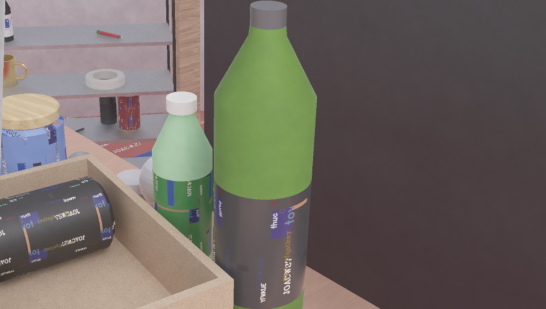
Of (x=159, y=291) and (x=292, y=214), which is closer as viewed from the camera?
(x=292, y=214)

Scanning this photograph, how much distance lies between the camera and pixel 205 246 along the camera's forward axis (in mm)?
827

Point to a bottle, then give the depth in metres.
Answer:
(184, 172), 0.776 metres

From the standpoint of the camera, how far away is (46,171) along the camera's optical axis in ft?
2.882

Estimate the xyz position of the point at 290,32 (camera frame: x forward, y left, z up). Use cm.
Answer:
(121.9, -2.6, 18.9)

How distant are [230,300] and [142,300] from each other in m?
0.121

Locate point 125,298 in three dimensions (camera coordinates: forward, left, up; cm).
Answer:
(78.8, 14.8, -14.4)

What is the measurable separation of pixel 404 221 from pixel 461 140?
0.174 metres

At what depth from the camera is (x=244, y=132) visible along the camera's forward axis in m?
0.646

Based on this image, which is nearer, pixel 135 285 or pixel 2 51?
pixel 2 51

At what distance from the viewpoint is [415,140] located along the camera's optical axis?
3.619 feet

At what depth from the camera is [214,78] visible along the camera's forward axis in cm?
138.5

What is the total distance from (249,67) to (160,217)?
0.223 m

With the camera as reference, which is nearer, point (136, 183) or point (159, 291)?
point (159, 291)

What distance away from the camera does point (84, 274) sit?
0.822 m

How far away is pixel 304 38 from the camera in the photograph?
3.937 feet

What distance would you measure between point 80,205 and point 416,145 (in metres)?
0.500

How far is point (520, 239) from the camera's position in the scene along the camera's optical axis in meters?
1.025
